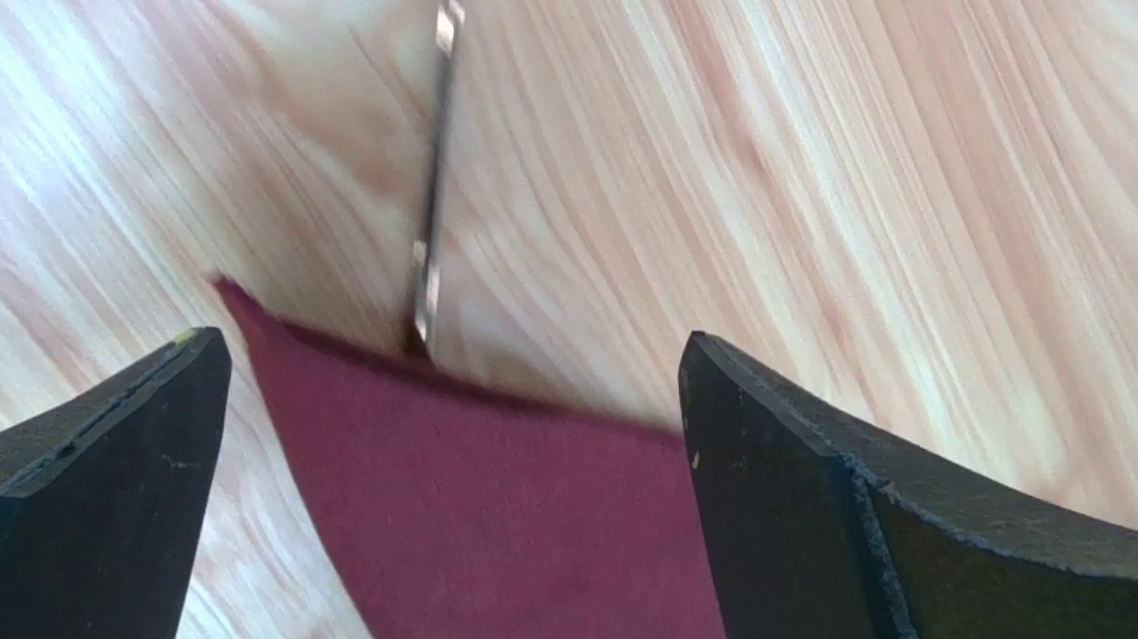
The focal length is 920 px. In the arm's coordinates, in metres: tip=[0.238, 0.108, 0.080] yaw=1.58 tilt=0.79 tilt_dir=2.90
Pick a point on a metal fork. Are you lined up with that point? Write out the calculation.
Metal fork: at (442, 45)
Going straight down, the gripper lands at: (382, 285)
Offset right in the picture ≈ 0.014 m
Offset up in the picture ≈ 0.057 m
Picture right, in the arm's axes = (cos(yaw), sin(yaw)) = (cos(1.58), sin(1.58)) = (-0.009, 1.000)
Picture up, in the arm's axes = (-sin(yaw), cos(yaw)) = (-1.000, -0.009)
Move = offset right × picture right + offset up × picture up = 0.014 × (-0.009, 1.000) + 0.057 × (-1.000, -0.009) = (-0.057, 0.013) m
Target = tip + move = (0.238, 0.108) + (-0.057, 0.013) = (0.181, 0.121) m
Length of the move = √((-0.057)² + 0.013²) = 0.058 m
Lined up (within 0.02 m)? 0.058 ≥ 0.02, so no
